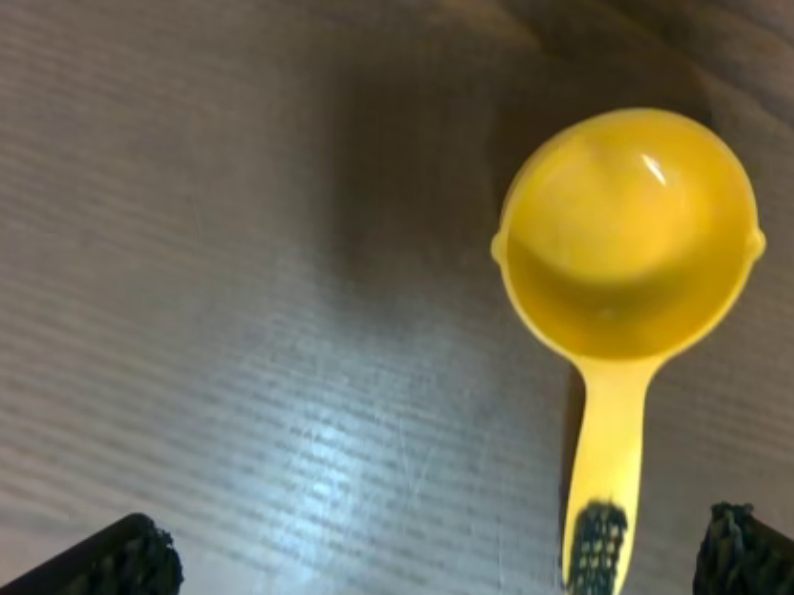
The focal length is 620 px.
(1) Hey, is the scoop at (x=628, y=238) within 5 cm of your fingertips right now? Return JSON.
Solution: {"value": false}
